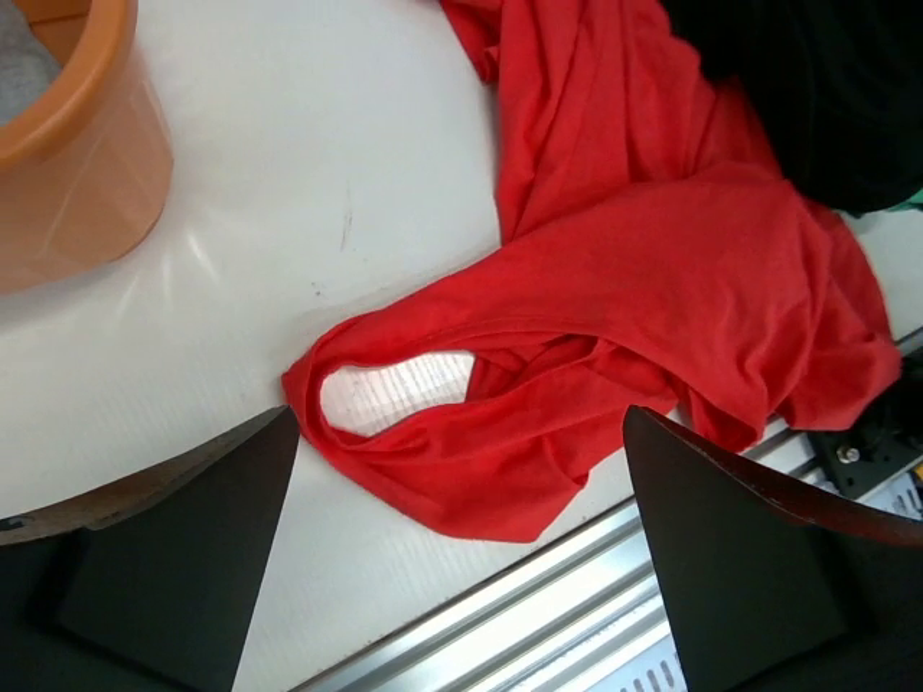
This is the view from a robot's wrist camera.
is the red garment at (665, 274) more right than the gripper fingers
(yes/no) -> yes
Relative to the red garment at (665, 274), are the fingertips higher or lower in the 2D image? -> lower
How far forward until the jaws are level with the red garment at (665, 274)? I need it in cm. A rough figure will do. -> 18 centimeters
